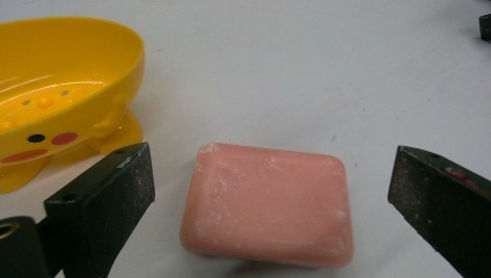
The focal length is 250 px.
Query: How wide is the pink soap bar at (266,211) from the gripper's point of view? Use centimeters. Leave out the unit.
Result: 5.1
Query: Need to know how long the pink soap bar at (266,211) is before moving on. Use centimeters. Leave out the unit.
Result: 7.4
